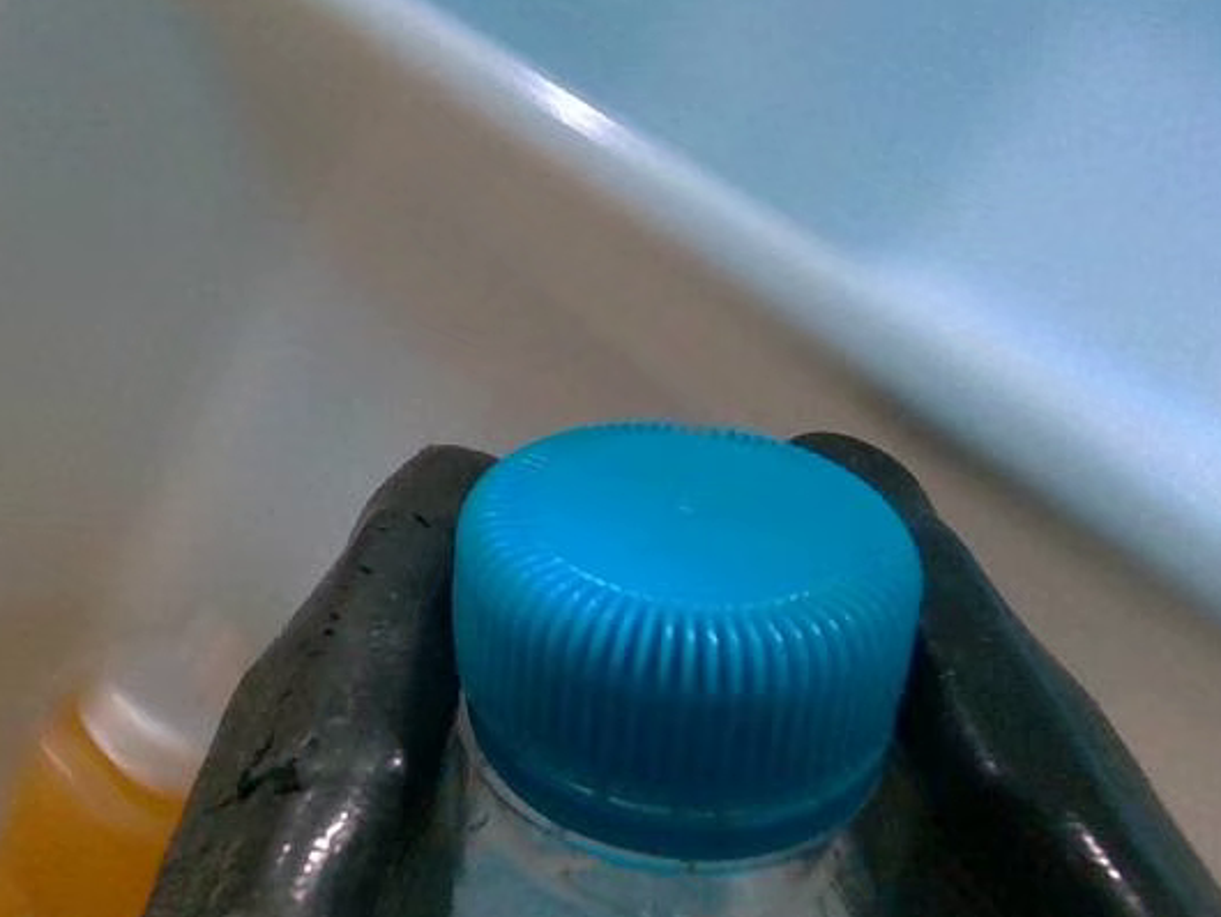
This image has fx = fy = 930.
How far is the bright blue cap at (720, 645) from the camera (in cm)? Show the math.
Actual span ≈ 3.0 cm
Edge pixels: (454, 620), (906, 664)
Span in pixels = √((906 - 454)² + (664 - 620)²) = 454 px
Depth = focal length × actual span / span in pixels = 930 × 3.0 / 454 = 6.1 cm
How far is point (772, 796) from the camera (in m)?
0.057
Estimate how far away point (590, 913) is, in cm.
6.1
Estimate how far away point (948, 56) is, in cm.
14.5
